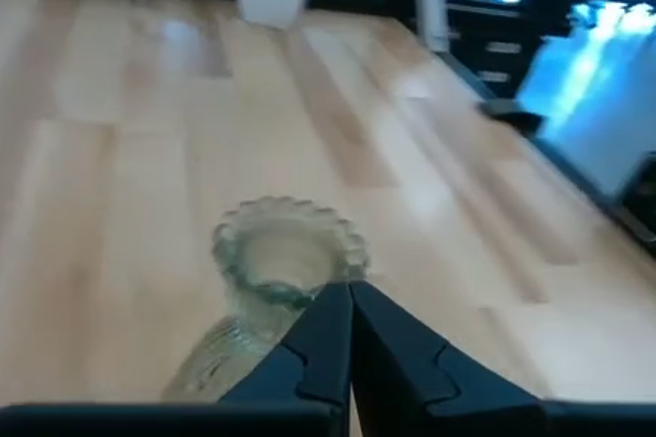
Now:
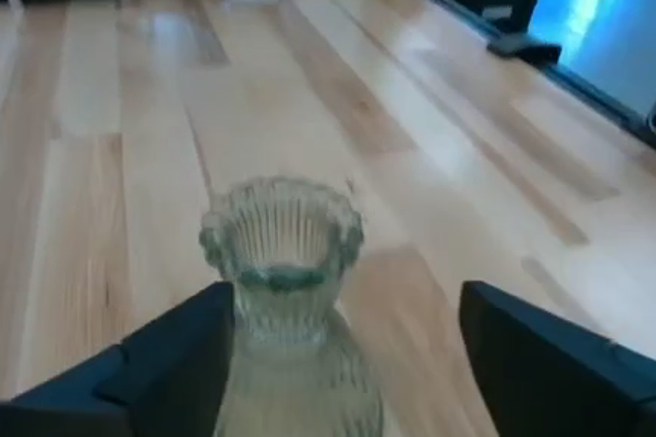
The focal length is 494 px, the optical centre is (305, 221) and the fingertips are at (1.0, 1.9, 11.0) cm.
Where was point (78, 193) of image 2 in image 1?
[64, 175]
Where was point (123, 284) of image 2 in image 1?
[95, 272]
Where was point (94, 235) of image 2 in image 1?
[74, 220]
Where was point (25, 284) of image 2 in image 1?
out of view
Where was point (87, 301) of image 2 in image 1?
[57, 281]
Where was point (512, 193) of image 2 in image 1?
[480, 244]
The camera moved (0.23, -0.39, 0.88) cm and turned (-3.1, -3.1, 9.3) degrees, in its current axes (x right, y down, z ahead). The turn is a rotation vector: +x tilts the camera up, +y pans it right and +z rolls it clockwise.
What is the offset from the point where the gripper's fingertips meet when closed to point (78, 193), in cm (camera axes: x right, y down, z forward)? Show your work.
Same point in image 1: (64, 175)
Lens distortion: small
Without the rotation = (64, 175) rotated by (3.1, 3.1, -9.3) degrees = (89, 186)
Parallax in x = 89 − 78 = 11 px
Pixels from centre = 89 − 305 = -216 px
Depth = (focal length × move right − pixels from centre × move ahead) ÷ parallax = (494 × 0.23 − (-216) × 0.88) ÷ 11 = (113.62 − (-190.08)) ÷ 11 = 303.7 ÷ 11 = 27.6 cm
Right of the camera = (x − centre x) × depth ÷ focal length = (78 − 305) × 27.6 ÷ 494 = -12.7 cm
Down from the camera = (y − centre y) × depth ÷ focal length = (193 − 221) × 27.6 ÷ 494 = -1.6 cm
From the fingertips = (right, down, depth) − fingertips = (-12.7, -1.6, 27.6) − (1.0, 1.9, 11.0) = (-13.7, -3.5, 16.6) cm
Between the fingers? no
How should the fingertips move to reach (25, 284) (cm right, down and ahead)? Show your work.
Same point in image 1: out of view, so can't triangulate
Estimated depth ≈ 23.0 cm
Right of the camera ≈ -13.2 cm
Down from the camera ≈ 2.9 cm
From the fingertips = (right, down, depth) − fingertips = (-13.2, 2.9, 23.0) − (1.0, 1.9, 11.0) = (-14.2, 1.0, 12.0) cm
Between the fingers? no
